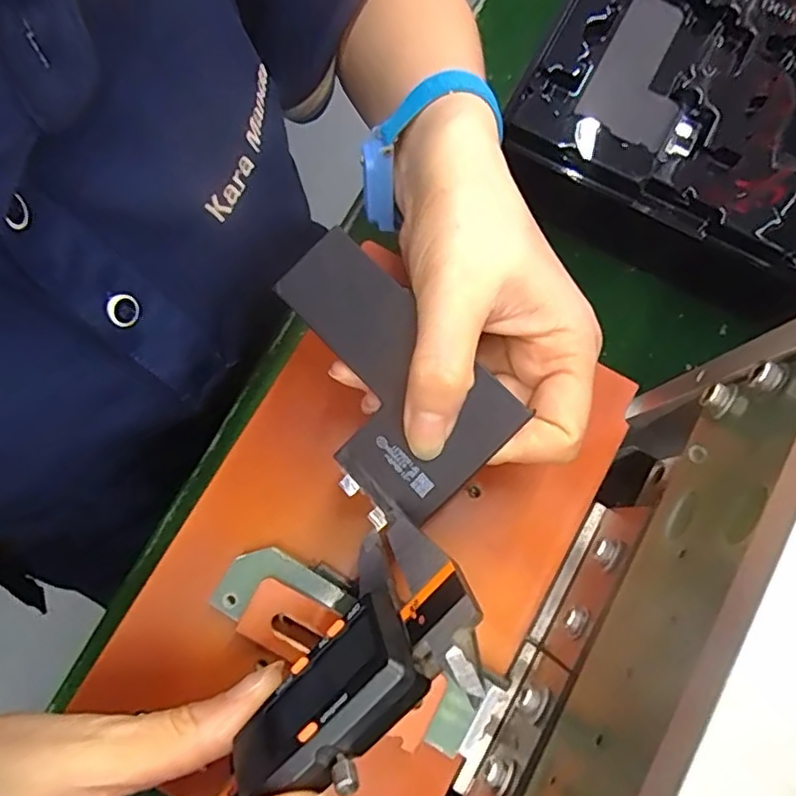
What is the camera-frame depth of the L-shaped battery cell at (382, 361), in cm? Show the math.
Opposite edges: (277, 283), (472, 478)
Physical size across the view ≈ 9.3 cm
Size in pixels = √((472 - 277)² + (478 - 283)²) = 276 px
Focal length ≈ 610 px
Distance from the camera = focal length · physical size / size in pixels = 610 · 9.3 / 276 = 20.6 cm
